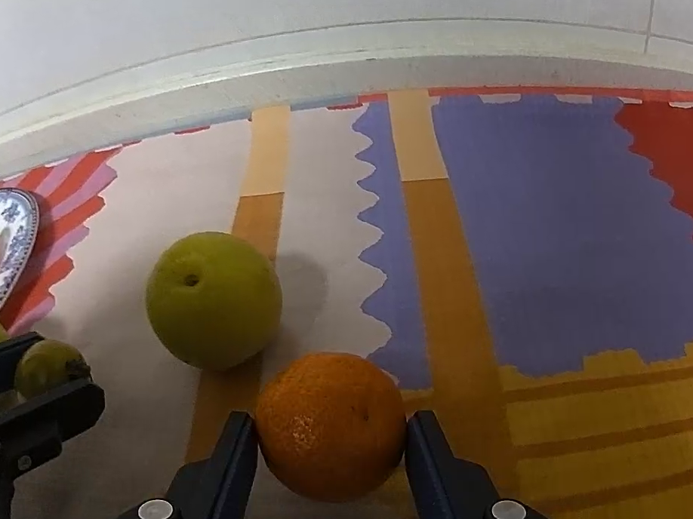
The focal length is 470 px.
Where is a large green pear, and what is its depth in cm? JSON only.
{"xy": [213, 299], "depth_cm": 14.6}
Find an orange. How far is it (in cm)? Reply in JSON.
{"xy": [332, 425], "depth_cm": 10.8}
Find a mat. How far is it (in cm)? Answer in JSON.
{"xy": [551, 248], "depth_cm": 19.3}
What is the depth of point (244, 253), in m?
0.154
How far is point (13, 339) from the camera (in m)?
0.138
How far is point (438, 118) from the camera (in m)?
0.261
